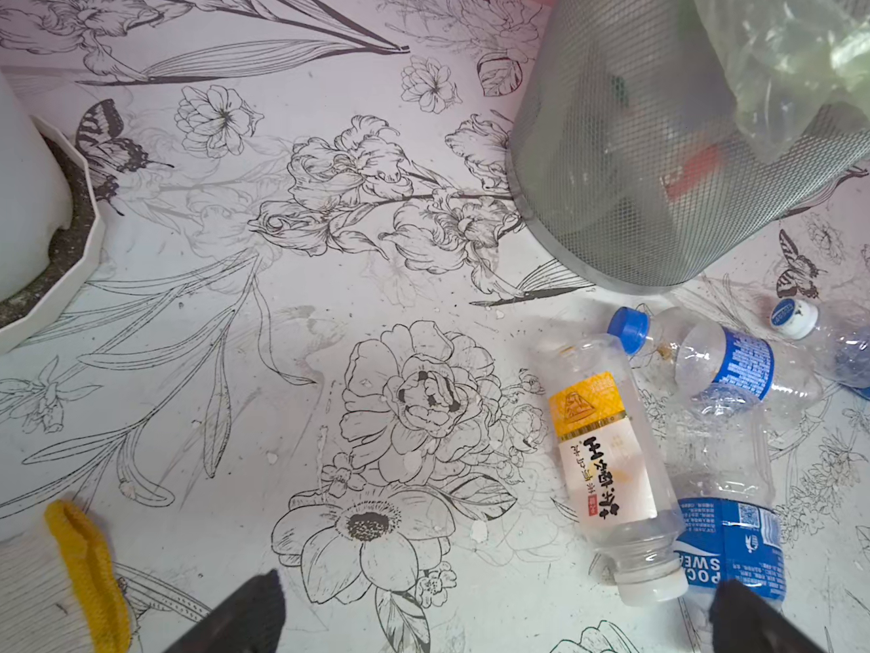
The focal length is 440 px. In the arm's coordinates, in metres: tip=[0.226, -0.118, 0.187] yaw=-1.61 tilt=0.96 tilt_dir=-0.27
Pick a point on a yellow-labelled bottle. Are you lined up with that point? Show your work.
Yellow-labelled bottle: pixel (622, 499)
Going straight down, the gripper lands at: (398, 590)
Error right in the picture ≈ 0.122 m
Error up in the picture ≈ 0.046 m
Picture right, in the arm's axes = (cos(yaw), sin(yaw)) = (cos(-1.61), sin(-1.61)) = (-0.039, -0.999)
Picture up, in the arm's axes = (-sin(yaw), cos(yaw)) = (0.999, -0.039)
Move = error right * picture right + error up * picture up = 0.122 * (-0.039, -0.999) + 0.046 * (0.999, -0.039) = (0.041, -0.124) m
New position = tip + move = (0.226, -0.118) + (0.041, -0.124) = (0.267, -0.242) m
Length of the move = sqrt(0.041^2 + (-0.124)^2) = 0.131 m
Lined up (within 0.02 m)? 0.131 >= 0.02, so no
